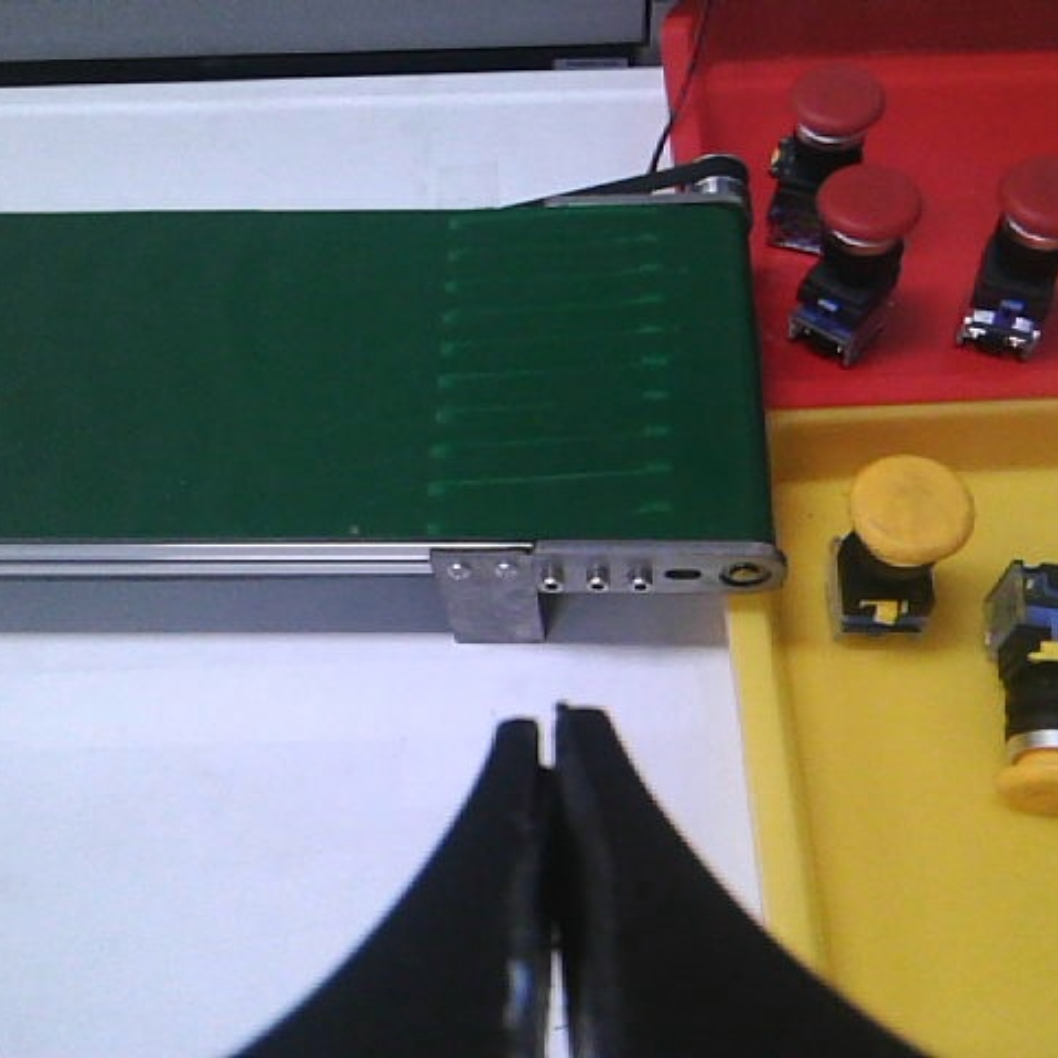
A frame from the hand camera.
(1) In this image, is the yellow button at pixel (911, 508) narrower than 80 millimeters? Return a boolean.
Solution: True
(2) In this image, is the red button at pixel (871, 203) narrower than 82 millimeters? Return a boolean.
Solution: True
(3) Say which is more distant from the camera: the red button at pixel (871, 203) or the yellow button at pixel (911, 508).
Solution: The red button
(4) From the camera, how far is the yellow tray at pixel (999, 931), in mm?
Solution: 344 millimeters
